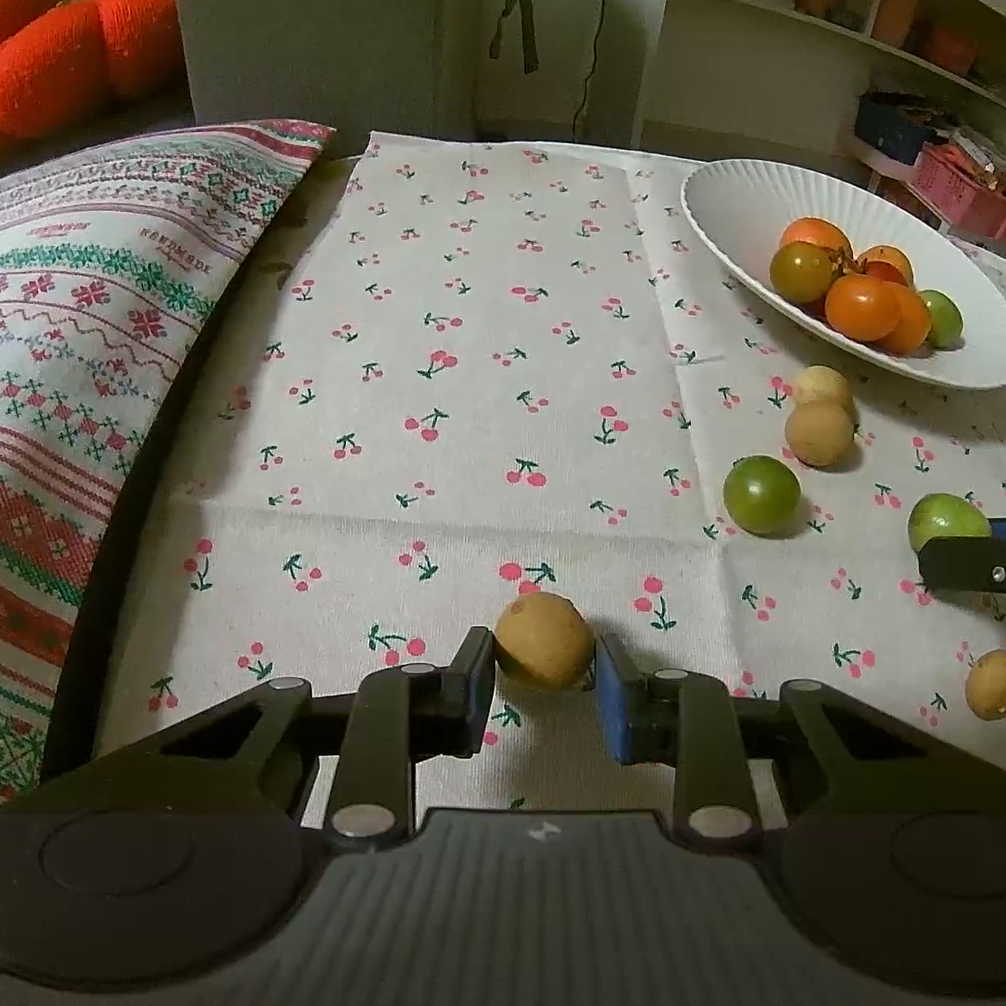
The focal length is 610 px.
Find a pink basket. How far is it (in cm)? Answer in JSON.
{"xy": [968, 195], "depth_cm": 83.7}
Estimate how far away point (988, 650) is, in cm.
18.5
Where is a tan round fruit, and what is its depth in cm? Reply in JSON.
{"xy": [543, 639], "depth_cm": 14.2}
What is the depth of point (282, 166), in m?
0.286
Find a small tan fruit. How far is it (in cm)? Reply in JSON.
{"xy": [996, 684], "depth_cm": 15.8}
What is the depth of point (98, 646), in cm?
15.2
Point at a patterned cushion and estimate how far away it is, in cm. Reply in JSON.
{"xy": [34, 341], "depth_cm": 15.0}
